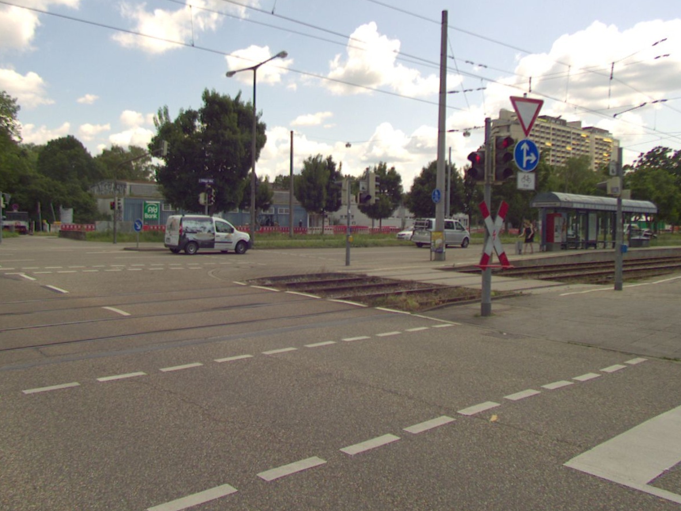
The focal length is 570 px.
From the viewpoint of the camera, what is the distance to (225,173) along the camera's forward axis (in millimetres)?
44869

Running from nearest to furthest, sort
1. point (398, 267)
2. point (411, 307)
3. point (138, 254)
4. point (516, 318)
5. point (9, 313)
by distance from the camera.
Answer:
1. point (9, 313)
2. point (516, 318)
3. point (411, 307)
4. point (398, 267)
5. point (138, 254)

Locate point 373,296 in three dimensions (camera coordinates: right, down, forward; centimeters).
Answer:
(67, 85, 1235)

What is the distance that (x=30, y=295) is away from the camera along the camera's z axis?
36.7ft

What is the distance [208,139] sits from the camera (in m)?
45.0

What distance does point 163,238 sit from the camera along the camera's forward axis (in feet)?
80.8

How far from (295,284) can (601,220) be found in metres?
27.6

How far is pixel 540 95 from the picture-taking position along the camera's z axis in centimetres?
1096

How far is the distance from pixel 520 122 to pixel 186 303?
6903 mm

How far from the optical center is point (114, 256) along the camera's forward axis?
22.4m

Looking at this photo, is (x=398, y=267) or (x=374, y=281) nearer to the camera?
(x=374, y=281)

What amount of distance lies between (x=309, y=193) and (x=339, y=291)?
40.2 meters

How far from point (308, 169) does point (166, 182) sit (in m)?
14.7

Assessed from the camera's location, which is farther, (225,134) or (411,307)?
(225,134)

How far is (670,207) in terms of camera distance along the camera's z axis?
172 feet

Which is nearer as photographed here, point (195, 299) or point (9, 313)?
point (9, 313)

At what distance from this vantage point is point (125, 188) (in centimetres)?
6744

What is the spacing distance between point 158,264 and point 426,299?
10.7m

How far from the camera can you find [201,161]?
44.0m

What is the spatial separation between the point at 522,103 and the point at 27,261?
16254 millimetres

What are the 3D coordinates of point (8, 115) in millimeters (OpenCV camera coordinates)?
(-38652, -15722, 63055)

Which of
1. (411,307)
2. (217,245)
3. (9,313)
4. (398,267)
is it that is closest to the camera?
(9,313)

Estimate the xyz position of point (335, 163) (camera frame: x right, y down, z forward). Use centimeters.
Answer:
(-61, -1023, 6559)
